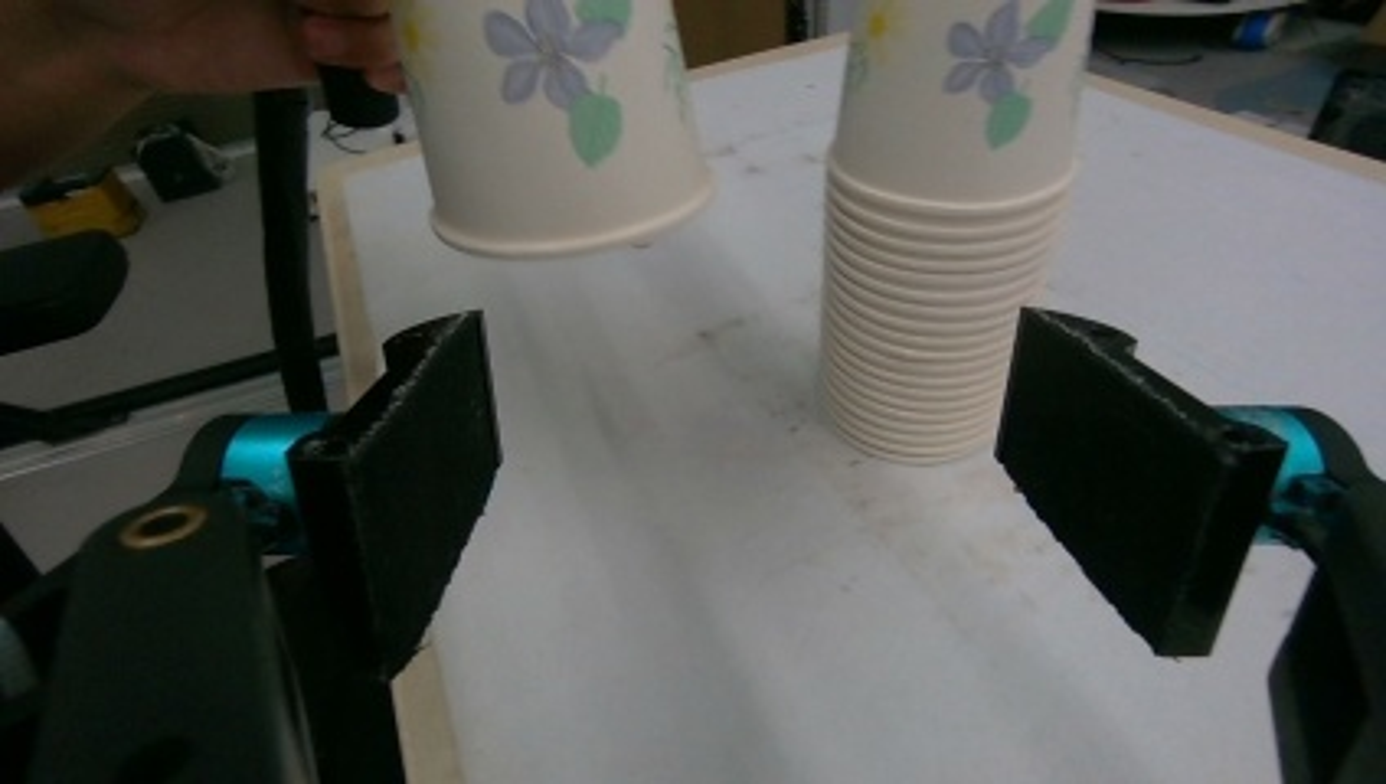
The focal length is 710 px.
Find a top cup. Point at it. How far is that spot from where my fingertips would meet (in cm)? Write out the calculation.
Where the fingertips would meet: pixel (748, 432), depth ≈ 11.2 cm
Top cup: pixel (965, 66), depth ≈ 17.2 cm
Forward = object depth - fingertip depth = 17.2 - 11.2 = 6.0 cm
Right of the fingertips ≈ 5.8 cm
Down from the fingertips ≈ -8.5 cm
Distance = √(forward² + right² + down²) = √(6.0² + 5.8² + (-8.5)²) = 11.9 cm
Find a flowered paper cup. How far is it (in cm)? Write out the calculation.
Pixel: (563, 164)
Opposite edges: (424, 140), (684, 91)
Apparent span = √((684 - 424)² + (140 - 91)²) = 265 px
True span ≈ 5.7 cm
Distance from the camera = focal length × true span / apparent span = 710 × 5.7 / 265 = 15.3 cm
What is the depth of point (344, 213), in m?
0.456
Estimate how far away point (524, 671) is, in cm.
20.8
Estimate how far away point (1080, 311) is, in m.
0.311
